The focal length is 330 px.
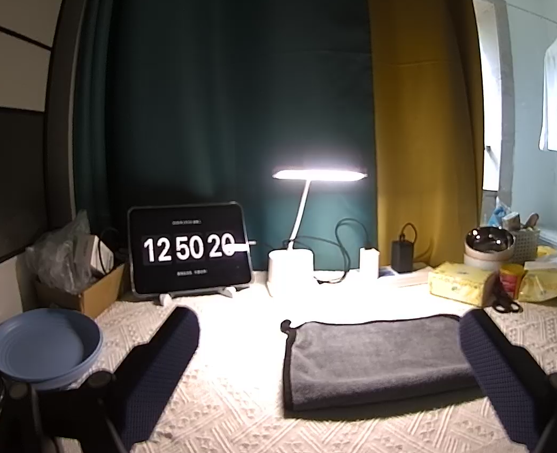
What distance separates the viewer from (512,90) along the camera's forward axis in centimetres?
186.9

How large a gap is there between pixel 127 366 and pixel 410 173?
28.15 inches

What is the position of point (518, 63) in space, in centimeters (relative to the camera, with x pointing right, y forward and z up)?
(180.6, 178.8, 127.9)

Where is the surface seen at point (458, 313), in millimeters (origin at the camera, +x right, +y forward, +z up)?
(327, 522, -163)

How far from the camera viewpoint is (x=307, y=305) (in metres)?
0.61

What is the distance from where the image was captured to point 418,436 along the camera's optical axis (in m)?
0.27

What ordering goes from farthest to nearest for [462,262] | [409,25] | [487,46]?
[487,46], [462,262], [409,25]

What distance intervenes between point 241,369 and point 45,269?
0.37 m

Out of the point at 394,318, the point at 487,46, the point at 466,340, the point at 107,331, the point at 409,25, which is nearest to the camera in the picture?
the point at 466,340

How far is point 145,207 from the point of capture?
25.26 inches

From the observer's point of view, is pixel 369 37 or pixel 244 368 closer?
pixel 244 368

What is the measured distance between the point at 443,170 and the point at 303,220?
1.085ft

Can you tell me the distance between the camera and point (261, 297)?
63.9cm

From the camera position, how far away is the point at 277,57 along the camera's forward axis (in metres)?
0.62

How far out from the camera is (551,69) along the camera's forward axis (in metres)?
1.36

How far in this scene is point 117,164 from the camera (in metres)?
0.67

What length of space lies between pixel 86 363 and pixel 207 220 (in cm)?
39.7

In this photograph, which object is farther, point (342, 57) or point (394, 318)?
point (342, 57)

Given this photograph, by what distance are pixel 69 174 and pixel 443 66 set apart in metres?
0.83

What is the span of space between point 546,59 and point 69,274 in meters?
2.56

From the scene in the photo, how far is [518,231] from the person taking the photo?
610mm

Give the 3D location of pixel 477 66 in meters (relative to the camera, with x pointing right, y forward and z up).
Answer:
(0.439, 0.576, 0.368)
